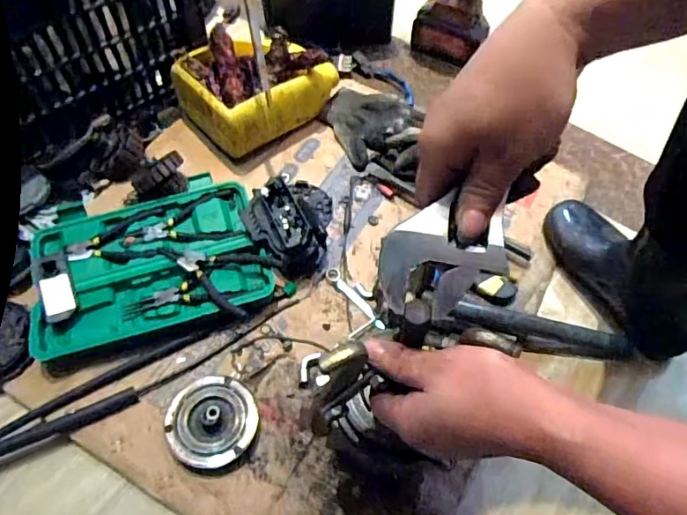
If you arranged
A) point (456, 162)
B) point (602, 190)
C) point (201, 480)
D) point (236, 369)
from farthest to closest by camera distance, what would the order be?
point (602, 190) → point (236, 369) → point (201, 480) → point (456, 162)

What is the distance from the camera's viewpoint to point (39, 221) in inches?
29.89

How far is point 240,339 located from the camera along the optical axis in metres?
0.659

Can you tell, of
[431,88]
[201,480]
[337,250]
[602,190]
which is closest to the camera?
[201,480]

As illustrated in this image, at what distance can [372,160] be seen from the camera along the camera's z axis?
799mm

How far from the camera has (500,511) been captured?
0.564 metres

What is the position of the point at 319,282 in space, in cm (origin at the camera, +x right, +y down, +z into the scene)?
(-3.3, 3.4, 70.1)

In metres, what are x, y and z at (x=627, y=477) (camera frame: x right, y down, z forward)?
(0.142, 0.110, 0.256)

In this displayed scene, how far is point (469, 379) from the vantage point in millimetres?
299

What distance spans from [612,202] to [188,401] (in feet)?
2.203

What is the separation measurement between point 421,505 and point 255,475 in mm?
188

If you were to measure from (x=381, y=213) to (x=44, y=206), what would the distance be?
1.653 ft

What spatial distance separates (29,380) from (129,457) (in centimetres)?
17.0

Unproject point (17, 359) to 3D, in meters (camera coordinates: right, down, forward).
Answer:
(-0.408, 0.127, 0.641)

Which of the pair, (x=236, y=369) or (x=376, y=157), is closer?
(x=236, y=369)

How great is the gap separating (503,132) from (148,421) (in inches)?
20.92

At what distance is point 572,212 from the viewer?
706 millimetres

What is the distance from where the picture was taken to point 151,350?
2.122 feet

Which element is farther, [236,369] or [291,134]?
[291,134]

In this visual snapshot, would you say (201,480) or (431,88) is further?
(431,88)

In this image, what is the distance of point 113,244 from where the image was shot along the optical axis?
2.346 feet

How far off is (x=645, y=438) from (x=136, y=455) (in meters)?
0.522

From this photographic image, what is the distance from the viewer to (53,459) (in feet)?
1.963
